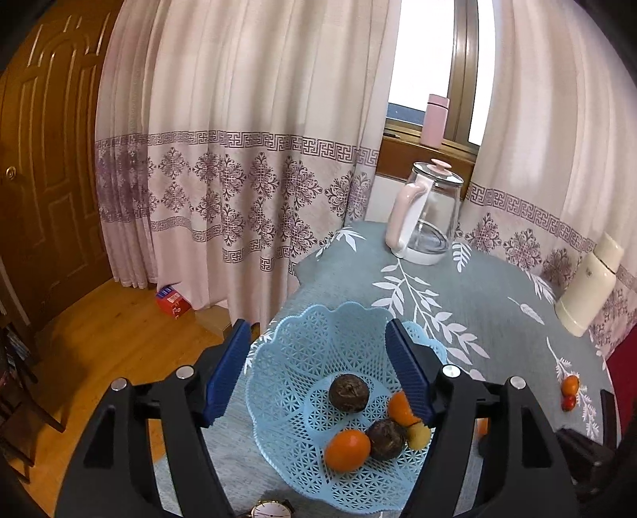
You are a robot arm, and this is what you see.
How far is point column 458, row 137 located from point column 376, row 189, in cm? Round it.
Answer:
35 centimetres
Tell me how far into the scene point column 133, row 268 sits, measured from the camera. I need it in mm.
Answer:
1136 millimetres
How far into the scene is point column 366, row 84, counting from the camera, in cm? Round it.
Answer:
51 centimetres
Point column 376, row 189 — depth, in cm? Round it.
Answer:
69 centimetres
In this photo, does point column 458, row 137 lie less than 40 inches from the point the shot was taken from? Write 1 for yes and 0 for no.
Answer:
1
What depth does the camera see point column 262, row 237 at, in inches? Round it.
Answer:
31 inches
